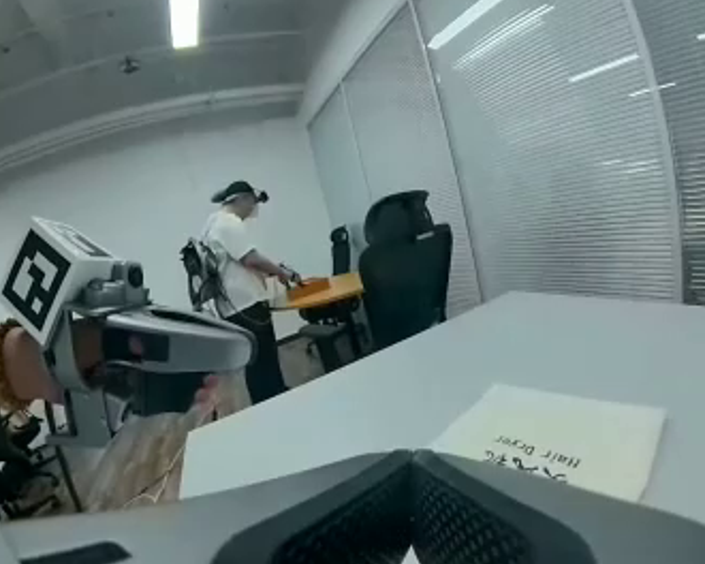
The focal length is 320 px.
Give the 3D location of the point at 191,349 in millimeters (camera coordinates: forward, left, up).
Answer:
(210, 109, -43)

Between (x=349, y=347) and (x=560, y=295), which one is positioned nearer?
(x=560, y=295)

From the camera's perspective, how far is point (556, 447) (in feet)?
0.966

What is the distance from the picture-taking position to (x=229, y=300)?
1.871 meters

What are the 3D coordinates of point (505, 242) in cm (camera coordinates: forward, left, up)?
(153.2, -77.5, 21.2)

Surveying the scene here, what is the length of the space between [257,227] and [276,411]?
317.1 cm

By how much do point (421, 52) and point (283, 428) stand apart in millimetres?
2024

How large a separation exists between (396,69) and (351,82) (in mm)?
674

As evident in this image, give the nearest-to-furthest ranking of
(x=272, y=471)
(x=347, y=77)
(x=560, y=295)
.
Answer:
1. (x=272, y=471)
2. (x=560, y=295)
3. (x=347, y=77)

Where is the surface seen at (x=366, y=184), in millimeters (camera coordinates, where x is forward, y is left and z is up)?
(2704, -104, 823)

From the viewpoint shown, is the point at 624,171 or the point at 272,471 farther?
the point at 624,171

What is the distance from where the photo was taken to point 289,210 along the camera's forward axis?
363.4 cm

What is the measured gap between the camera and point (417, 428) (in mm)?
435

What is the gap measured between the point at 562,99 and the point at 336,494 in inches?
58.48

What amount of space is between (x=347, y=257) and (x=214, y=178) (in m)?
1.695

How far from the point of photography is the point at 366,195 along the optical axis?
108.56 inches

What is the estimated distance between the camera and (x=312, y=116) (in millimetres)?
3331

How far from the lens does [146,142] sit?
3189 mm

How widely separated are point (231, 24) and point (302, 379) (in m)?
3.527

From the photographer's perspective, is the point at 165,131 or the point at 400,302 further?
the point at 165,131

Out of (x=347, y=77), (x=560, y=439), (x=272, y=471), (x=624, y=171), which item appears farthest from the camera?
(x=347, y=77)

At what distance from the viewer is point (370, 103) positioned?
2.306 metres

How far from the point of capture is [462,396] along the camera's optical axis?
1.569 feet
